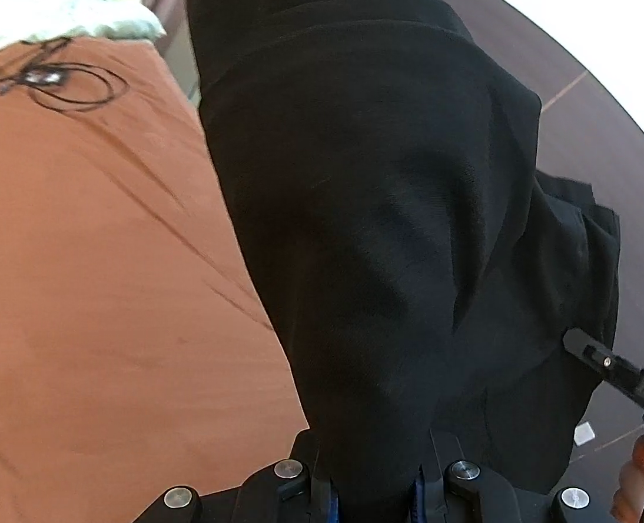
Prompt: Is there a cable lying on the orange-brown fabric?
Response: Yes, a dark, loosely coiled cable is lying on it.

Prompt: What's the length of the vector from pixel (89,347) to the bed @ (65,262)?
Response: 0.110 metres.

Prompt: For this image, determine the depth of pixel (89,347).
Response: 0.293 metres.

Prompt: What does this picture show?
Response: A gripper at the bottom of the view is at a large piece of black cloth, beside an orange-brown sheet and above a dark tiled floor.

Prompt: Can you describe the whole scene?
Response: A large black cloth fills the middle of the view, with the dark jaws of a gripper along the bottom edge. To the left is an orange-brown sheet with a coiled dark cable and a pale piece of fabric near the top. To the right are a dark tiled floor, part of another black tool and some fingertips at the edge.

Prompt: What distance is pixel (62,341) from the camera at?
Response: 0.278 metres.

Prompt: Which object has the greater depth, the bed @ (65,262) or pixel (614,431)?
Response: Pixel (614,431).

